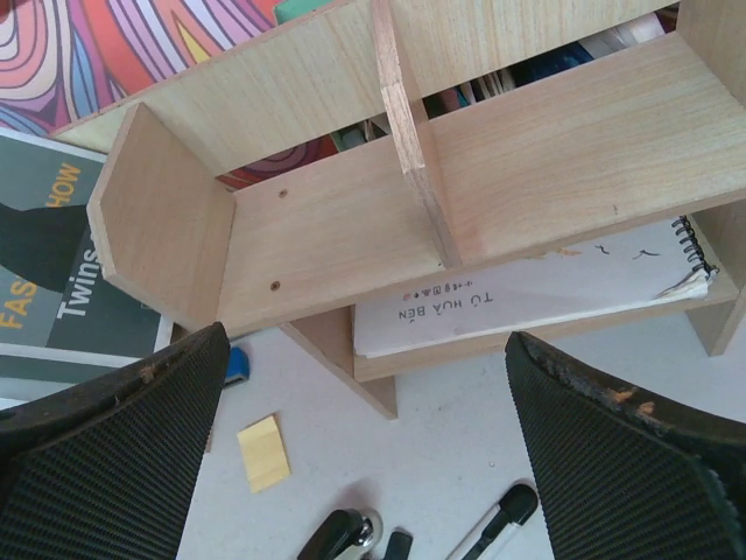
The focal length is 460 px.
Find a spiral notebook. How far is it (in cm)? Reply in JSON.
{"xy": [651, 265], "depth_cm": 35.2}
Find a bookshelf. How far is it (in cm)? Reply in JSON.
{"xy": [627, 140], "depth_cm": 28.9}
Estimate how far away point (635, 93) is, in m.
0.31
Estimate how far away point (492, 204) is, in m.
0.30
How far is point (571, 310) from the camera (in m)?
0.36
